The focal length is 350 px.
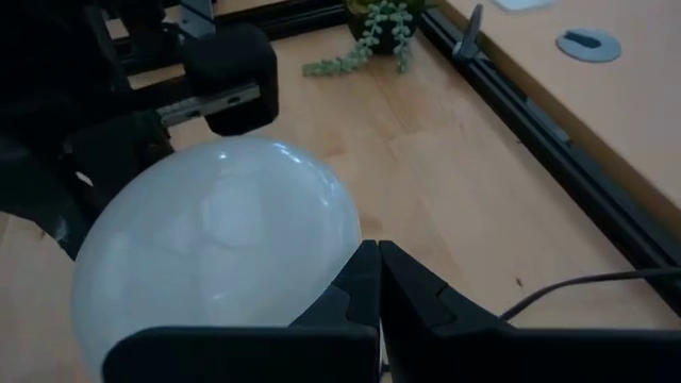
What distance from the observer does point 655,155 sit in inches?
13.04

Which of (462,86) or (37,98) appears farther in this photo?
(462,86)

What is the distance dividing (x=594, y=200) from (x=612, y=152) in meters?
0.083

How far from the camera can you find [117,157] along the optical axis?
0.144m

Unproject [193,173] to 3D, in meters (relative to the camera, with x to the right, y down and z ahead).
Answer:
(-0.052, -0.007, 0.119)

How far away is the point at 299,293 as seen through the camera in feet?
0.339

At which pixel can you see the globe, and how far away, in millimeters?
(335, 239), 111 millimeters

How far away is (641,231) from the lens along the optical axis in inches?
10.84

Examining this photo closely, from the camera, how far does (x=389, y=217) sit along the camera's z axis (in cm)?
31.5

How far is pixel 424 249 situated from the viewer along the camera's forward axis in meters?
0.294

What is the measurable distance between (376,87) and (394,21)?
77 millimetres

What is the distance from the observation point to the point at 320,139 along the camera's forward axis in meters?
0.379

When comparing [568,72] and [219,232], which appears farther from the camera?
[568,72]

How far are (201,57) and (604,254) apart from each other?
0.323m

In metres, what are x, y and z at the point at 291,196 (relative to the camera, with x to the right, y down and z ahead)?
(-0.018, 0.001, 0.116)

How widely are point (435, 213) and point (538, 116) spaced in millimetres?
162

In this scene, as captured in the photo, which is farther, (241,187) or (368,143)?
(368,143)

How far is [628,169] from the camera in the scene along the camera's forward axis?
1.074 ft
